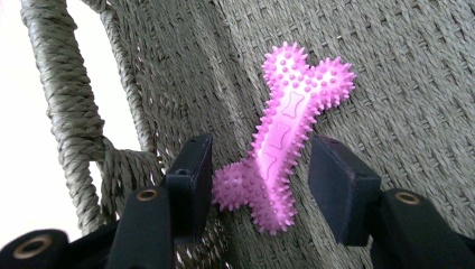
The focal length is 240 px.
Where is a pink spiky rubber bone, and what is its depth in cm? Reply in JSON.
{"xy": [309, 89], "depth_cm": 14.7}
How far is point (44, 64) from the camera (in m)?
0.079
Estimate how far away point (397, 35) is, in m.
0.166
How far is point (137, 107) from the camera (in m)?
0.124
